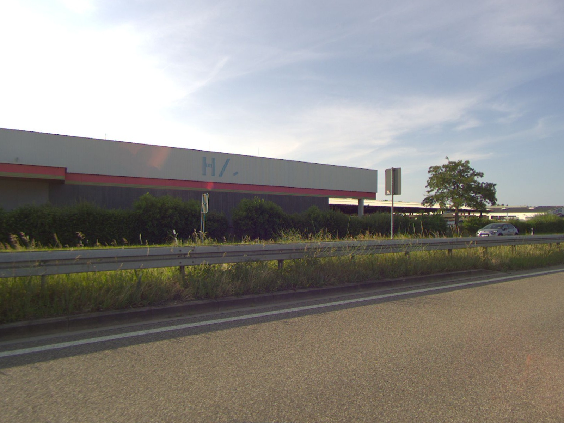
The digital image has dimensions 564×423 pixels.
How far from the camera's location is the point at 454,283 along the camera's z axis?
772cm

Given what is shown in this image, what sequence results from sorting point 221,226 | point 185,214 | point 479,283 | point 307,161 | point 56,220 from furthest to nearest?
point 307,161 > point 221,226 > point 185,214 > point 56,220 > point 479,283

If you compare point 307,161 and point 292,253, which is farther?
point 307,161

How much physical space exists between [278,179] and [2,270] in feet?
135

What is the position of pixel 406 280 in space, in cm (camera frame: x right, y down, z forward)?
(276, 148, 785)

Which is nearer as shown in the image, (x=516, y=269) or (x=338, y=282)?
(x=338, y=282)

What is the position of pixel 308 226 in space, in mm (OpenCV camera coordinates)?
(2648, 1429, 35462)

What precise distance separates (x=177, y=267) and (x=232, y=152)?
36863 mm

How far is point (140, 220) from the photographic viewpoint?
86.7ft

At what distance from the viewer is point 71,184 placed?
32.2 meters

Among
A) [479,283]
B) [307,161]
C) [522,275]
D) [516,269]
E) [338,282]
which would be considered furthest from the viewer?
[307,161]

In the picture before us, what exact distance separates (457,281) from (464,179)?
45173mm

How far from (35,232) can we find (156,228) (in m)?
8.08

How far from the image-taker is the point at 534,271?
9.78 metres

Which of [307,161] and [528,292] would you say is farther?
[307,161]

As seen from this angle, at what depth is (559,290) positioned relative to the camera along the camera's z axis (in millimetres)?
7383

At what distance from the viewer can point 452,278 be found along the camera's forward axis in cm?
838

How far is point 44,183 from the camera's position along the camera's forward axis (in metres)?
31.0

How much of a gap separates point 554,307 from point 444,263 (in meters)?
3.01

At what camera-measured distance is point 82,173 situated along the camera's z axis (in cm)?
3269

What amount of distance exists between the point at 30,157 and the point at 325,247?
3341 centimetres

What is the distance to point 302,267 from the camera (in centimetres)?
664

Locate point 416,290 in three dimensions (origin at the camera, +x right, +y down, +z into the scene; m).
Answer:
(2.63, 1.48, 6.94)
